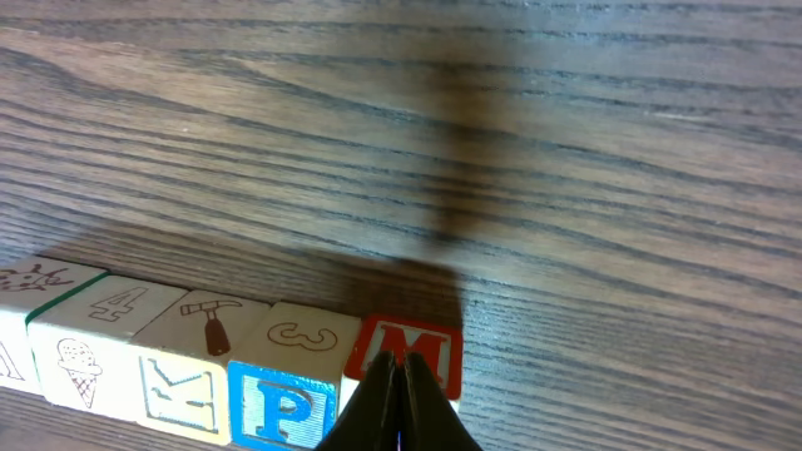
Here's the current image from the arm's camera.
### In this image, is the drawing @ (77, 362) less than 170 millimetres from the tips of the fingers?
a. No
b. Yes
b

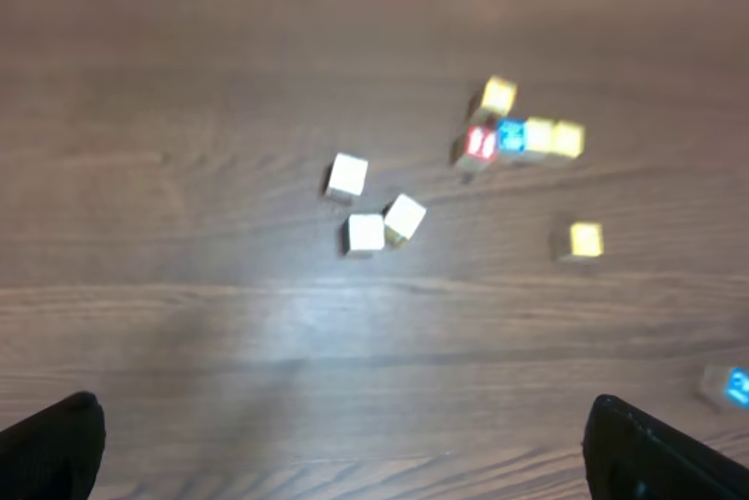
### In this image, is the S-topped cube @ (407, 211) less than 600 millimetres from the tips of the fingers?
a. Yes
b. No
a

